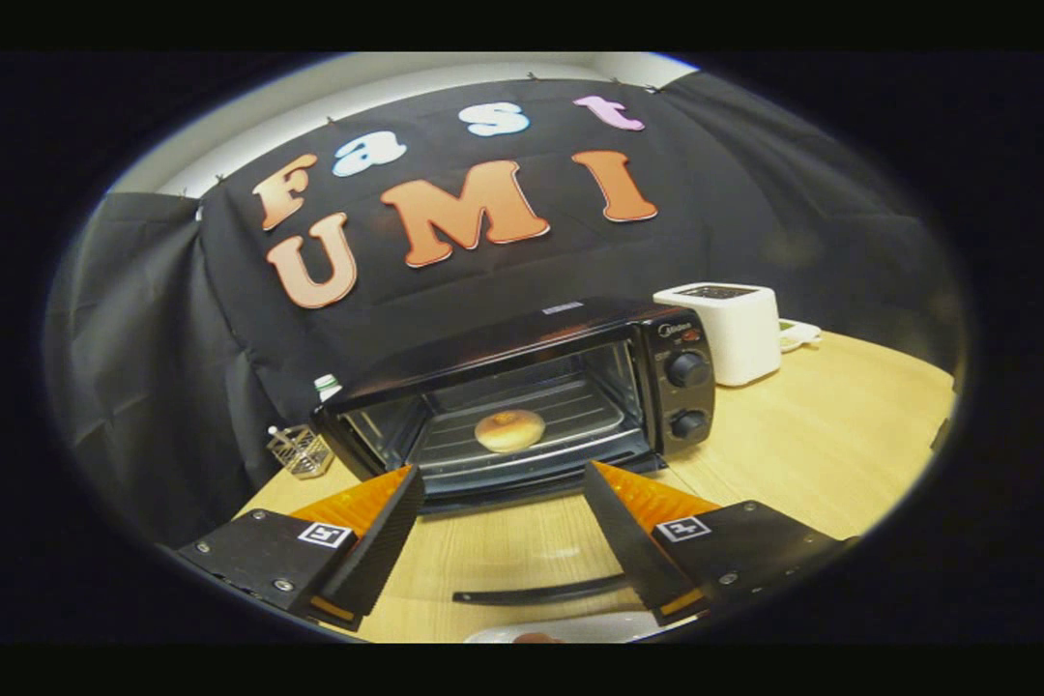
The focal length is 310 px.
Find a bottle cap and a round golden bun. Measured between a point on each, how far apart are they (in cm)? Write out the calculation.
Bottle cap: at (326, 383), depth ≈ 44.8 cm
Round golden bun: at (509, 429), depth ≈ 28.8 cm
Offset in the image plane ≈ 29.6 cm
Depth offset = 44.8 - 28.8 = 16.0 cm
Total distance = √(offset in the image plane² + depth offset²) = √(29.6² + 16.0²) = 33.6 cm
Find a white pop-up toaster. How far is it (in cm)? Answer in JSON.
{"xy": [731, 329], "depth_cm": 32.6}
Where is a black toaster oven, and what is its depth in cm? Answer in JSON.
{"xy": [551, 334], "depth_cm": 24.1}
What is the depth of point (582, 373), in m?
0.411
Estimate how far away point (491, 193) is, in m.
0.746
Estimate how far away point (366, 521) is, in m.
0.087
